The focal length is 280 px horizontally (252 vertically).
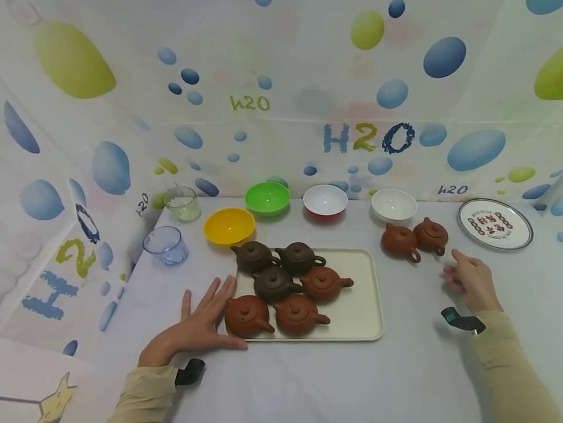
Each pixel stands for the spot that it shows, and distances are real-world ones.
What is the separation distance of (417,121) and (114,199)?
66.3 cm

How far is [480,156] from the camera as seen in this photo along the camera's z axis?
602 millimetres

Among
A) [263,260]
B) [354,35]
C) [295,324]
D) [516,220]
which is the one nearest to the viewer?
[354,35]

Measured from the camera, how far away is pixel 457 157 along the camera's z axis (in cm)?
61.2

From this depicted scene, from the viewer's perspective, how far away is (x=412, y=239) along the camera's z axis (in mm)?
593

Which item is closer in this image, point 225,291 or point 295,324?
point 295,324

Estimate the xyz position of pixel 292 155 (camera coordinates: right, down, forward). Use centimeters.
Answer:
(2.6, -14.6, 65.7)

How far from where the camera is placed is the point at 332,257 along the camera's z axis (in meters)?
0.634

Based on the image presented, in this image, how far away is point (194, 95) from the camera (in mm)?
534

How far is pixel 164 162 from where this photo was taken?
0.728m

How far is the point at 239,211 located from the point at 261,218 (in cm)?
6.2

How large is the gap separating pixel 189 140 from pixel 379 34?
1.433 ft

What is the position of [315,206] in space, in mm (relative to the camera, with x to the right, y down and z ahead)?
(82, -13, 666)

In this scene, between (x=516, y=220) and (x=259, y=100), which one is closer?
(x=259, y=100)

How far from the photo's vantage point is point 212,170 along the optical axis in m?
0.712

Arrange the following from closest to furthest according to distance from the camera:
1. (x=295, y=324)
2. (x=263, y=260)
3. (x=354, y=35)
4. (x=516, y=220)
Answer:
(x=354, y=35)
(x=295, y=324)
(x=263, y=260)
(x=516, y=220)

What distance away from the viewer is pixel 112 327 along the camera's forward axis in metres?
0.572

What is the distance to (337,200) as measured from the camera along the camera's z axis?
67.6cm

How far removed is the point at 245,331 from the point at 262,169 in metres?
0.401

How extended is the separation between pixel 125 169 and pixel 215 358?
1.595 feet

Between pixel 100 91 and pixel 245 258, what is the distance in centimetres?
43.7

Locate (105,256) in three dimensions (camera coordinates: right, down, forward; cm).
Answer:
(-31.9, 9.2, 56.2)
